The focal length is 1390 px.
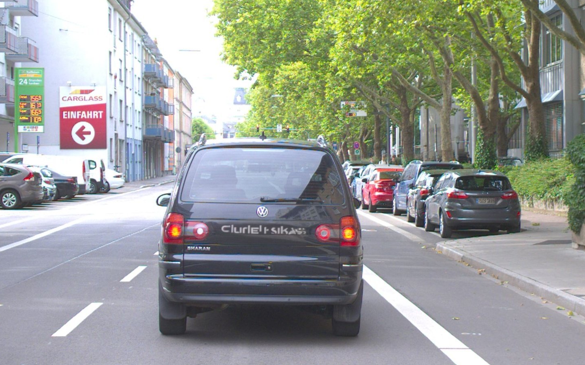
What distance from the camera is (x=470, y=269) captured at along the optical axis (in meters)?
21.0

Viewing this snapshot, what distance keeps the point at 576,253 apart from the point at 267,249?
1184 cm

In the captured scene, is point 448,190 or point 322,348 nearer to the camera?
point 322,348

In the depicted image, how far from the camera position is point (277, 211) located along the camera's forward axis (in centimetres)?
1092

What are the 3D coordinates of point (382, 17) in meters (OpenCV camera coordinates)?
(2.96, -5.43, 45.79)

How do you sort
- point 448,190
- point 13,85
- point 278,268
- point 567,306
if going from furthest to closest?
point 13,85 > point 448,190 > point 567,306 > point 278,268

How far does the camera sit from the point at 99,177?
60.1 m

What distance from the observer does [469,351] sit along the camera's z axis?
1136cm

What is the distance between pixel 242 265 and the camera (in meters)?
11.0

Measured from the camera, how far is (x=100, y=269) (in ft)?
65.7

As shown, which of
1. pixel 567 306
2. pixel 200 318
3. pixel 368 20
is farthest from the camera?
pixel 368 20

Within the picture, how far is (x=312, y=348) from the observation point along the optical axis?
1128cm

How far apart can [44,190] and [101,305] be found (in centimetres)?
3487

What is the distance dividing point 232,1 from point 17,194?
1986cm

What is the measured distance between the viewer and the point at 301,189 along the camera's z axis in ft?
36.0

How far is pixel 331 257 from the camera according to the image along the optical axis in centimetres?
1099

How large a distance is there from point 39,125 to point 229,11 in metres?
13.4

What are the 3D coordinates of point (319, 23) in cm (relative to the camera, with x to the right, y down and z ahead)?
(130, -747, 6555)

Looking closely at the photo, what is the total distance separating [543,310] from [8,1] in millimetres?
65683

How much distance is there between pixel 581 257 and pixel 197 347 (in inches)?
417

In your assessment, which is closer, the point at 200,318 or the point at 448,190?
the point at 200,318

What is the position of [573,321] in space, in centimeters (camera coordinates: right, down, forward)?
(280, 138, 1384)
